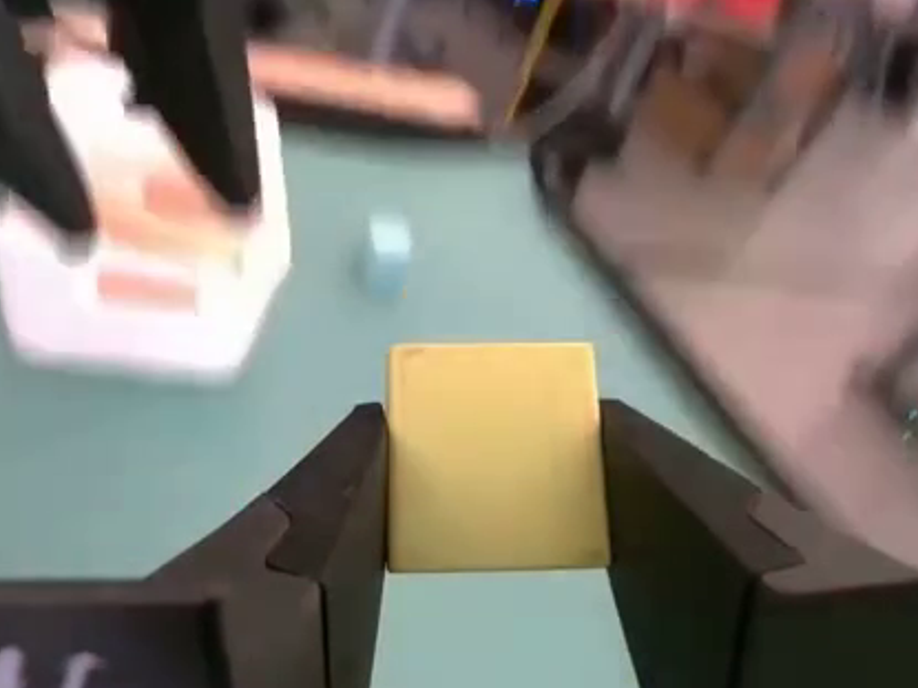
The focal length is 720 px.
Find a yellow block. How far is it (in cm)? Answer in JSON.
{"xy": [492, 403], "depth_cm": 9.6}
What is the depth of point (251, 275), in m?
0.339
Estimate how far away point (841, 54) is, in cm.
315.6
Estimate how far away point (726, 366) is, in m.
2.144
